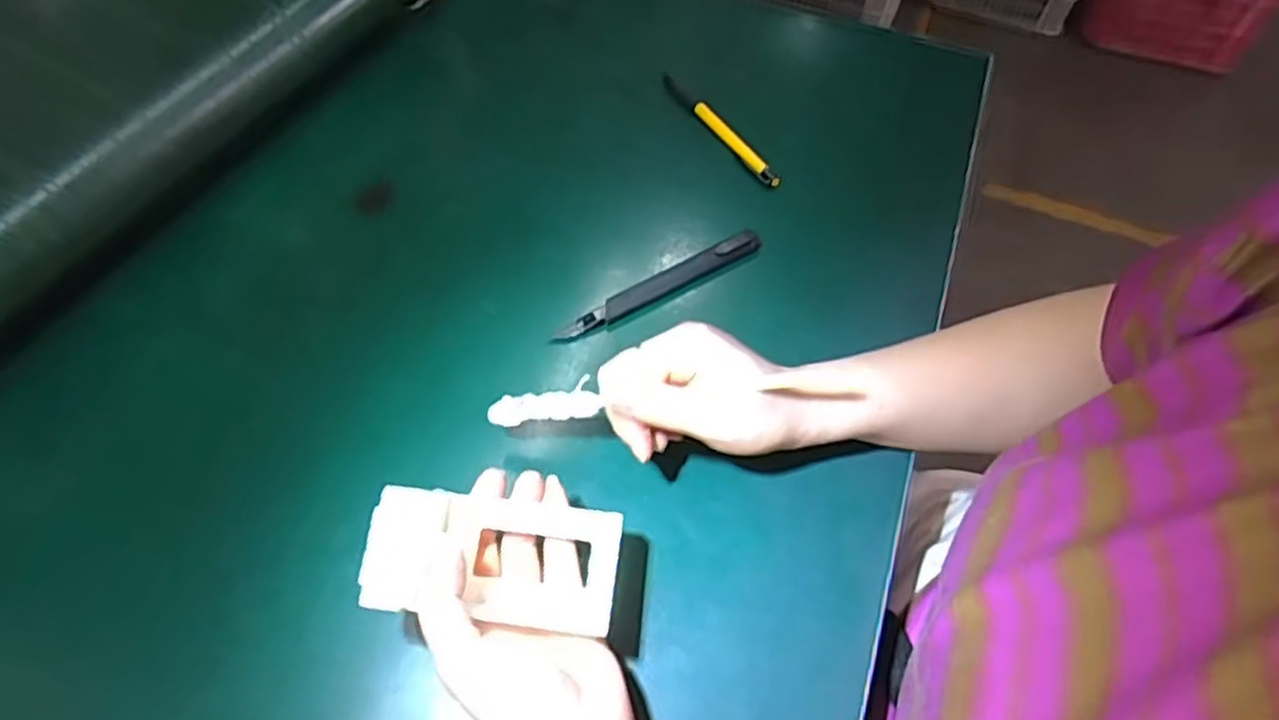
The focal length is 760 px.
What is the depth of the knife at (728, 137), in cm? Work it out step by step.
Edges: (663, 75), (778, 186)
Physical size across the line of sight ~ 12.5 cm
Size in pixels = sqrt((778 - 663)**2 + (186 - 75)**2) = 160 px
Depth = focal length * physical size / size in pixels = 760 * 12.5 / 160 = 59.4 cm
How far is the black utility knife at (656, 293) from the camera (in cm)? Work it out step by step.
Edges: (553, 340), (759, 237)
Physical size across the line of sight ~ 15.4 cm
Size in pixels = sqrt((759 - 553)**2 + (340 - 237)**2) = 230 px
Depth = focal length * physical size / size in pixels = 760 * 15.4 / 230 = 50.9 cm
